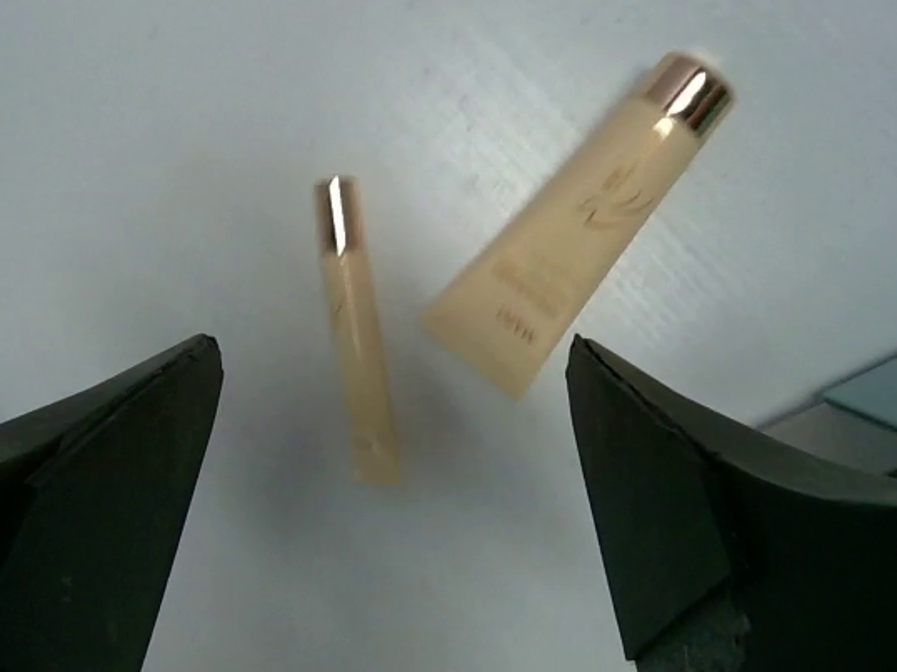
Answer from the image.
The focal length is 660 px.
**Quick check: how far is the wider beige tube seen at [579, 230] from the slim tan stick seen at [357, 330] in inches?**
Around 3.7 inches, point to point.

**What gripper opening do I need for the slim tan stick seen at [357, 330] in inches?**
0.8 inches wide.

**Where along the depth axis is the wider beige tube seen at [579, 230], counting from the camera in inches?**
It's 9.7 inches away.

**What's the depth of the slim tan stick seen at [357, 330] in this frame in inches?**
It's 10.3 inches away.

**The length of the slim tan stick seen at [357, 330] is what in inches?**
It comes to about 4.9 inches.

